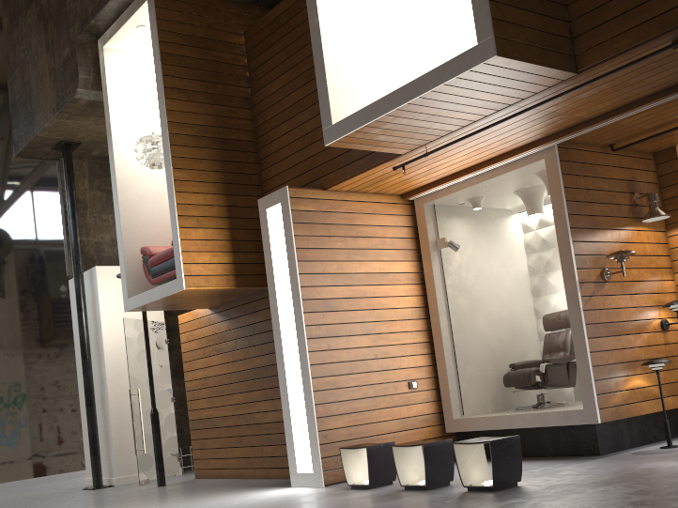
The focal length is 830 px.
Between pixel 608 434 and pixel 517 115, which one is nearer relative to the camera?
pixel 517 115

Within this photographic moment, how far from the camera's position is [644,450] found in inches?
311

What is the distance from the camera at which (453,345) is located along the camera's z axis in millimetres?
9348

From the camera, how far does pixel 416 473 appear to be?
7264 millimetres

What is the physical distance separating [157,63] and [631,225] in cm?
545

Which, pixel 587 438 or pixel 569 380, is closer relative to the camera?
pixel 587 438

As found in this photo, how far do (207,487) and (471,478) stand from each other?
4123 mm

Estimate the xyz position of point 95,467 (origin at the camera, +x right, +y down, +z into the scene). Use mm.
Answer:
(-3481, 3041, 11673)

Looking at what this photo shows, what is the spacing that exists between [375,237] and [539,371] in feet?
7.61

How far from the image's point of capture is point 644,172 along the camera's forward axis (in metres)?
9.03

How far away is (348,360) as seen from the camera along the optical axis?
341 inches

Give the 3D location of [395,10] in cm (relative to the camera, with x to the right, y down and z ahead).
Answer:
(54, -231, 811)

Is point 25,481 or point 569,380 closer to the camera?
point 569,380

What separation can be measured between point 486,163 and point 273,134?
2.56m

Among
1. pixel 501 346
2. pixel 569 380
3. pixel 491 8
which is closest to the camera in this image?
pixel 491 8

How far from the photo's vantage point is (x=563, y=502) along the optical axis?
212 inches

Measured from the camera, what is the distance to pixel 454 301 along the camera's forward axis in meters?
9.53

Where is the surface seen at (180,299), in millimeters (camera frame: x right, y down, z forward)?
(-1850, 528, 9686)

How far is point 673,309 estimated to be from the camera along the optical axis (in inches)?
336

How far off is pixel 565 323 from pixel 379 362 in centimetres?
224

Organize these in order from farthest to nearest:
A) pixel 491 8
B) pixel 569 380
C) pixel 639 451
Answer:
1. pixel 569 380
2. pixel 639 451
3. pixel 491 8

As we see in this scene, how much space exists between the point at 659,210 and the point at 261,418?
198 inches

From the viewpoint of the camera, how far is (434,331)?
9397 mm
